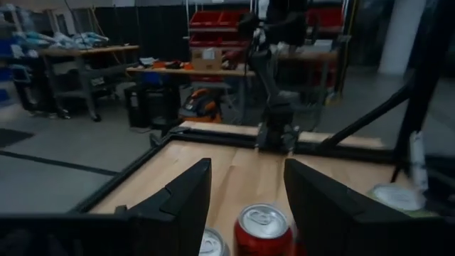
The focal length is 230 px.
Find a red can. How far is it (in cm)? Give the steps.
Location: (263, 233)
Edge pixels: (234, 230), (290, 230)
Size in pixels = 290 - 234 = 56 px
True size: about 6.0 cm
Distance from the camera = focal length * true size / size in pixels = 230 * 6.0 / 56 = 24.6 cm
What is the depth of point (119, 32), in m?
4.188
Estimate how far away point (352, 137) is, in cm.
81.8
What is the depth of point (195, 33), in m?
3.649
